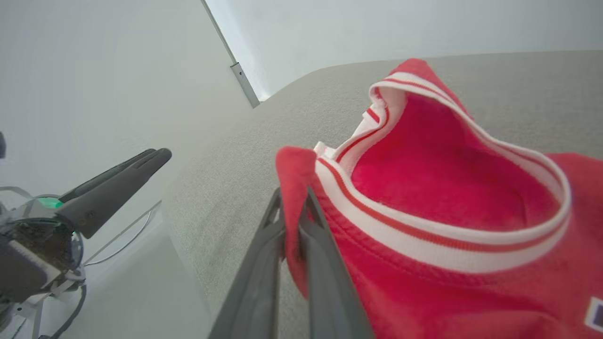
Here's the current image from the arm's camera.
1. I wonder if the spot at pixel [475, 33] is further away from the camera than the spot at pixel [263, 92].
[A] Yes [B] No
B
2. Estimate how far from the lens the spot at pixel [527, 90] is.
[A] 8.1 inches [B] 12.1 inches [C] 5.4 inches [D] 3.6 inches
A
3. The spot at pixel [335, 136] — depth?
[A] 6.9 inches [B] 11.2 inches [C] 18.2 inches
B
